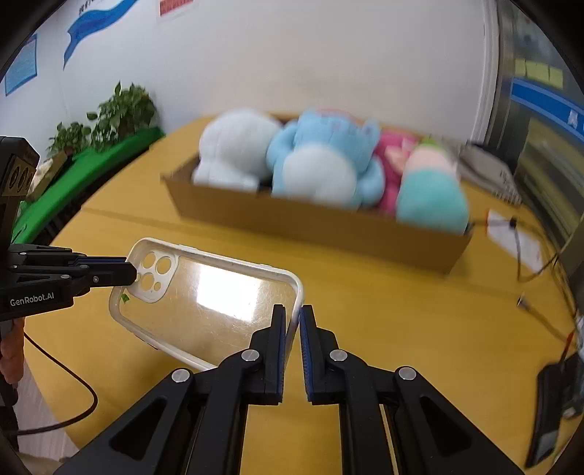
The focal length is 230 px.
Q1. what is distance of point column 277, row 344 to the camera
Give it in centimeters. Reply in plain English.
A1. Point column 277, row 344 appears at a camera distance of 8.9 cm.

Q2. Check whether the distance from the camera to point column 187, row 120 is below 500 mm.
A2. no

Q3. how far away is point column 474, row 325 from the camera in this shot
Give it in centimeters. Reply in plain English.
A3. Point column 474, row 325 lies at roughly 20.8 cm from the camera.

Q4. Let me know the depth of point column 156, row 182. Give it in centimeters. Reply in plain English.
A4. The depth of point column 156, row 182 is 48.9 cm.

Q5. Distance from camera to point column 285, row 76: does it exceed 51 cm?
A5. yes

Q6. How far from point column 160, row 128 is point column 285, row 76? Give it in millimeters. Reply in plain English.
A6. A straight line from point column 285, row 76 to point column 160, row 128 would be 789 mm long.

